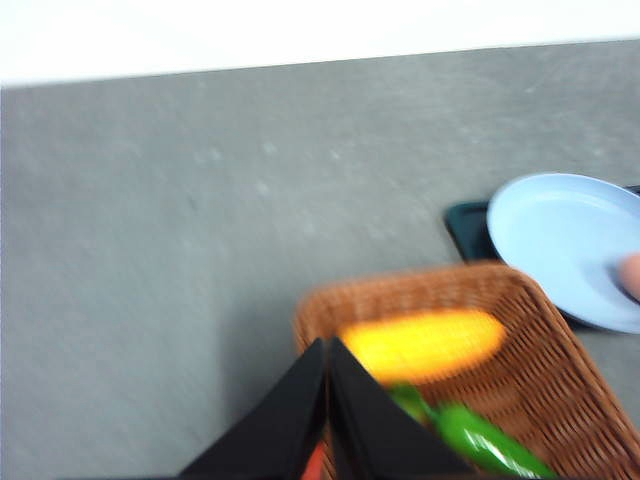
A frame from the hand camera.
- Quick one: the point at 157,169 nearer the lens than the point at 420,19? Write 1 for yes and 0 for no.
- 1
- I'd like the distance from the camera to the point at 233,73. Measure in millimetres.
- 685 millimeters
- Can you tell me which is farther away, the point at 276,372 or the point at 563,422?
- the point at 276,372
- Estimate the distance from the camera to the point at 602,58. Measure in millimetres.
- 771 millimeters
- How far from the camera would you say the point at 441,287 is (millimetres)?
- 368 millimeters
